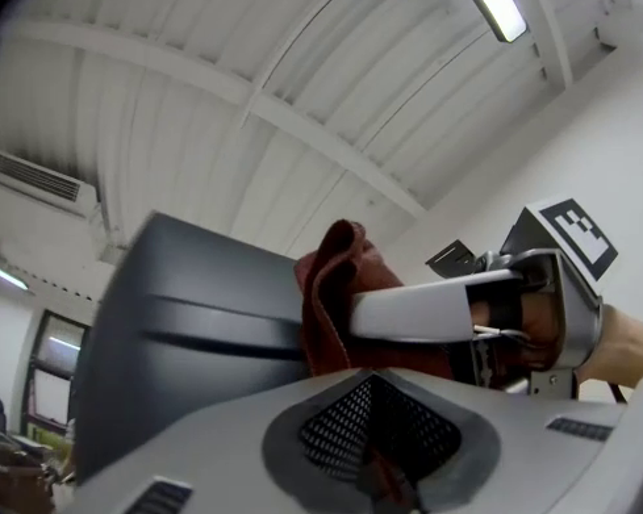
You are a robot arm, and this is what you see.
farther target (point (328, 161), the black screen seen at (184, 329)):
point (328, 161)
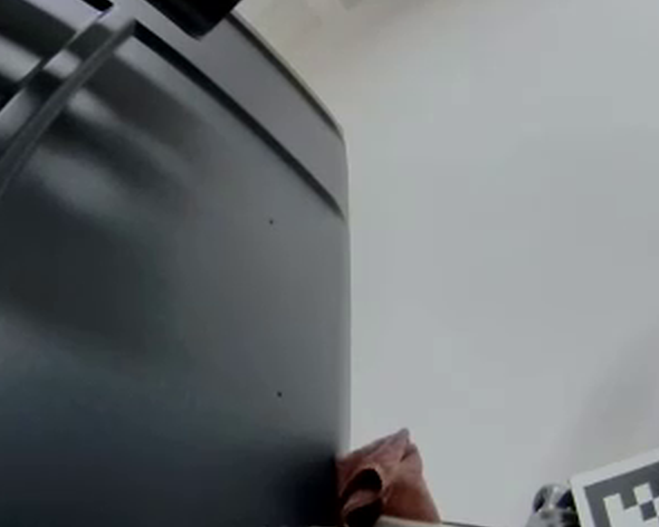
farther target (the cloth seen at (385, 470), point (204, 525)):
cloth seen at (385, 470)
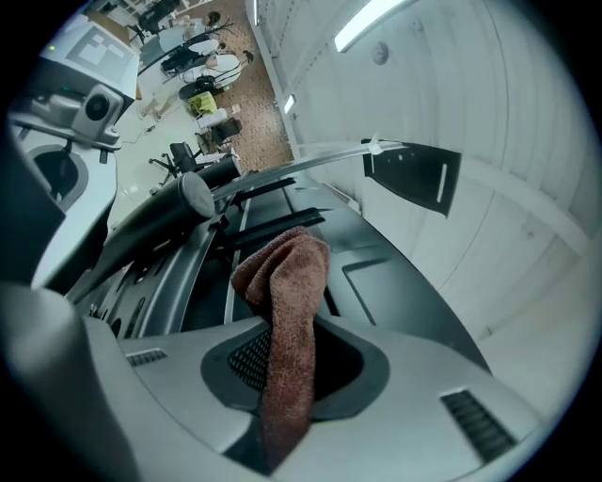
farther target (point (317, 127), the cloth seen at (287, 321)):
point (317, 127)
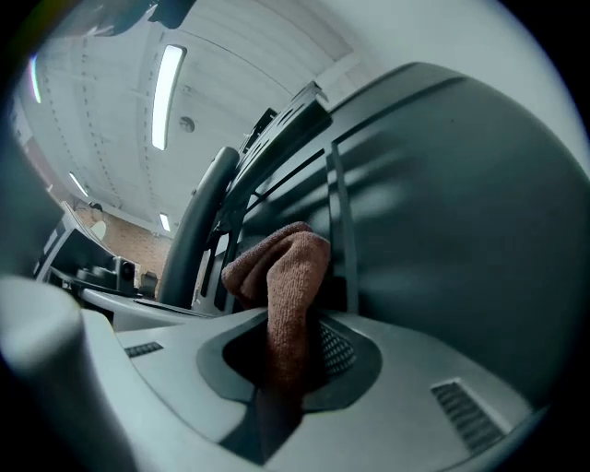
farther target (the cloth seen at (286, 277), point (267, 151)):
point (267, 151)
